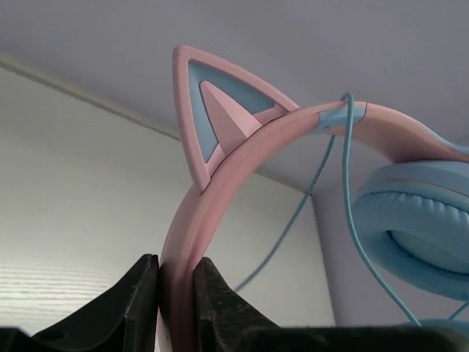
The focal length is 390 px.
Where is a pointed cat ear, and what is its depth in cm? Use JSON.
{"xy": [224, 102], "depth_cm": 13.9}
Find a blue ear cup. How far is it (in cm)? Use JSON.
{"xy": [427, 215], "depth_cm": 15.5}
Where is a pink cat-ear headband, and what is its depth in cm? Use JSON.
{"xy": [237, 121], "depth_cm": 14.0}
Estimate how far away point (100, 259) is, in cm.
52.1
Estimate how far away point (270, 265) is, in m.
0.79
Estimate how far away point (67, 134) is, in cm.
54.5
